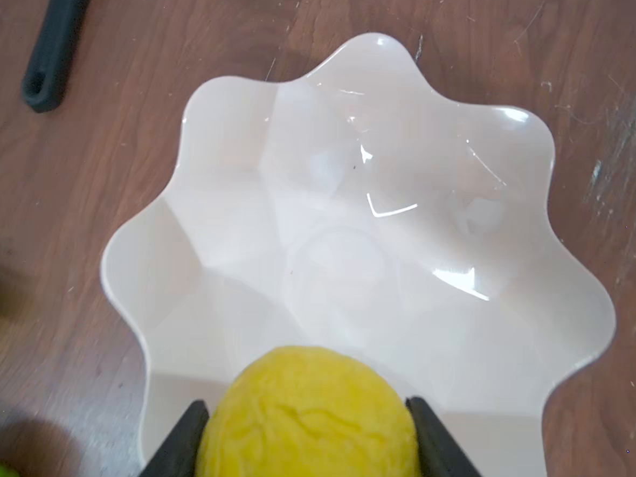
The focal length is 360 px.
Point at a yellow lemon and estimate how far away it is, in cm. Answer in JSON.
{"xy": [309, 450], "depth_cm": 7.2}
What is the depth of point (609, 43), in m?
0.268
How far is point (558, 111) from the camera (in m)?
0.262
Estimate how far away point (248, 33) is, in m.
0.269
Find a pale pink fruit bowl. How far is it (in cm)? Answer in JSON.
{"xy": [358, 234], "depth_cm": 24.5}
